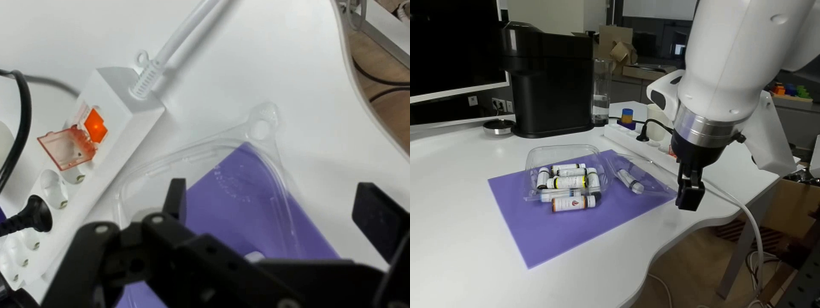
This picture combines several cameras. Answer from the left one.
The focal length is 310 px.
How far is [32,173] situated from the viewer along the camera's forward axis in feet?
1.26

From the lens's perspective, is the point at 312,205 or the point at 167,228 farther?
the point at 312,205

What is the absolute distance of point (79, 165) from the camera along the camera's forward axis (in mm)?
269

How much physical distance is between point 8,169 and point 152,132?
4.24 inches

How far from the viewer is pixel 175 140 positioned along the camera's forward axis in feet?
0.85

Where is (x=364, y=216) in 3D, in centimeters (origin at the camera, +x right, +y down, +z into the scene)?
(7.6, 2.9, 14.8)

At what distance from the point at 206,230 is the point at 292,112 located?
4.84 inches

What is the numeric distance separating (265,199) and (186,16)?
0.14m

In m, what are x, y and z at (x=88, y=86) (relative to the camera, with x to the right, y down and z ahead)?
(-0.087, -0.050, 0.236)

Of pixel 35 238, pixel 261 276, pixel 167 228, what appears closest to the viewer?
pixel 261 276

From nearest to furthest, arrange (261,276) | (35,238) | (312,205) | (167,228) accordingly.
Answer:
(261,276), (167,228), (312,205), (35,238)

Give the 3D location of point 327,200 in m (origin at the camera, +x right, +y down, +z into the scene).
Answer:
(0.081, 0.030, 0.206)

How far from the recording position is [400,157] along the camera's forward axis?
0.18 metres

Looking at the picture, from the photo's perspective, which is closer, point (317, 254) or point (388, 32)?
point (317, 254)

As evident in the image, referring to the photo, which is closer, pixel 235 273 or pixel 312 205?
pixel 235 273

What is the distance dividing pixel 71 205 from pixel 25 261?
14.3 centimetres

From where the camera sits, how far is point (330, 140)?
0.20 m

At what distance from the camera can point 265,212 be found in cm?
23.1

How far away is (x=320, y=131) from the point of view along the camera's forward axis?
0.20 metres

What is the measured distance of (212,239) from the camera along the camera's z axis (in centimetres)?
9.7

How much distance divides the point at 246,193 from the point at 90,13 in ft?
0.66

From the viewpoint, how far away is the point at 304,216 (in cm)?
21.7

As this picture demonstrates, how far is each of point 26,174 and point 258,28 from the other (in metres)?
0.34
